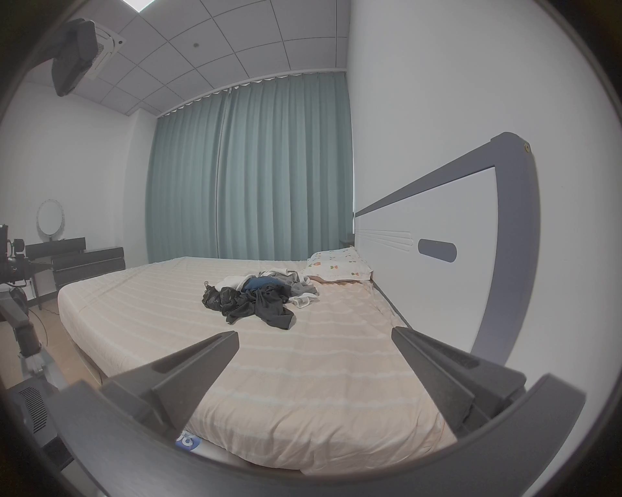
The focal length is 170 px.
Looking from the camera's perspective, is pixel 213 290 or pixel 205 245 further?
pixel 205 245

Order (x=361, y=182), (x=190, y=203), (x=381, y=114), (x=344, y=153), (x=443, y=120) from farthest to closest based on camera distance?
(x=190, y=203) > (x=344, y=153) > (x=361, y=182) > (x=381, y=114) > (x=443, y=120)

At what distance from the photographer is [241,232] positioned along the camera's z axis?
78.61 inches

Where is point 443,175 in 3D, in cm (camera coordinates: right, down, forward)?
(28.9, -16.0, 28.8)

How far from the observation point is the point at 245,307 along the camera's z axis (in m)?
0.61

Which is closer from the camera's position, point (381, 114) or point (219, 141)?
point (381, 114)

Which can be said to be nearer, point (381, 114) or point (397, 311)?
point (397, 311)

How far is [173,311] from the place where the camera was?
54.6 cm

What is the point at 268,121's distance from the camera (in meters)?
1.78

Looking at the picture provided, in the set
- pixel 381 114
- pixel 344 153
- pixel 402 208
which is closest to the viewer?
pixel 402 208

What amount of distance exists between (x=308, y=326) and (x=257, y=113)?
249.6 cm

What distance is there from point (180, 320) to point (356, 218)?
1.40 m

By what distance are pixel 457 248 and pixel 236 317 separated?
66.8 cm

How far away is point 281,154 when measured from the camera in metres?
1.83

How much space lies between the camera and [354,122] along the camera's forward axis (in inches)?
57.31

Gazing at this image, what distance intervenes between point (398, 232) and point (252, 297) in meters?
0.61

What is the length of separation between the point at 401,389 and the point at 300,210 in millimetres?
1823

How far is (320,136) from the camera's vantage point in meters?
1.76

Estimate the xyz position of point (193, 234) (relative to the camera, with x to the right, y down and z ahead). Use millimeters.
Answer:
(-1637, -207, 2066)

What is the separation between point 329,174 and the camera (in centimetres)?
182.7

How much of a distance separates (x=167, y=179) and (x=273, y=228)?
78.10 inches

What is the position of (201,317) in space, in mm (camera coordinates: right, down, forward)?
(-406, 256, 532)

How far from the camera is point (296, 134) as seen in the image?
5.845ft
